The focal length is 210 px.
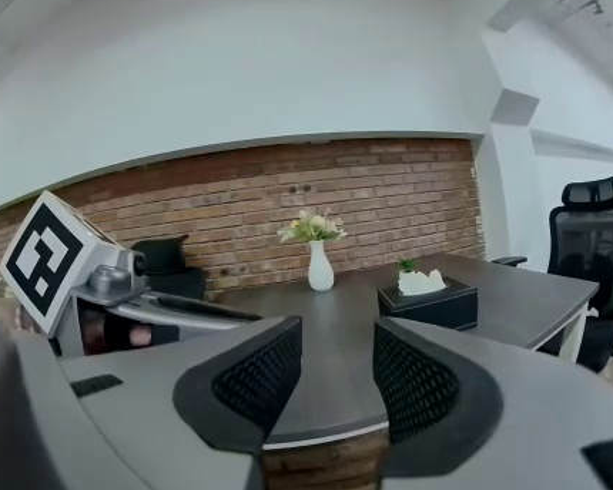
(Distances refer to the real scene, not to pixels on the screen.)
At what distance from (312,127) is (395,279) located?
75.2cm

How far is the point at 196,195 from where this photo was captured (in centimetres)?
101.3

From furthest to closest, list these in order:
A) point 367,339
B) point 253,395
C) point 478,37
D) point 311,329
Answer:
point 478,37
point 311,329
point 367,339
point 253,395

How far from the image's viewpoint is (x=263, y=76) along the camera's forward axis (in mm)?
834

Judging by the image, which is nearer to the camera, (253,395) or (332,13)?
(253,395)

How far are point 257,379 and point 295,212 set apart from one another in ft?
3.214

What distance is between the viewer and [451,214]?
1073 millimetres

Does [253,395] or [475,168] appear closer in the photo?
[253,395]

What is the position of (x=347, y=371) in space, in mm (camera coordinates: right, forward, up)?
(70, 384, -241)

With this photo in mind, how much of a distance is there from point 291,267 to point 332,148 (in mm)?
626

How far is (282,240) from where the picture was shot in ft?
2.797

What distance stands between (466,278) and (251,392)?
0.846 metres

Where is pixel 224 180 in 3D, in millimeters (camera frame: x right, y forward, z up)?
(-406, 1010, 306)

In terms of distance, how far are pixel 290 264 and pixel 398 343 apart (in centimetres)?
98.6

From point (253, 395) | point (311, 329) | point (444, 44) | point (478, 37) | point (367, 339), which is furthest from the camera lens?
point (444, 44)

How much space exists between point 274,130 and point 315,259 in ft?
1.926

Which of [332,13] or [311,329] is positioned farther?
[332,13]

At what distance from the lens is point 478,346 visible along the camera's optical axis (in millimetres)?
65

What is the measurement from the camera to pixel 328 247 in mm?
1063

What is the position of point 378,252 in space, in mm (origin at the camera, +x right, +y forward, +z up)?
(368, 1076, -46)

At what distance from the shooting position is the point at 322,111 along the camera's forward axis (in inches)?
34.00

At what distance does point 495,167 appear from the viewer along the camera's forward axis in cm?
89.2

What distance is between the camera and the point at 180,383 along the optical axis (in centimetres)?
5.8
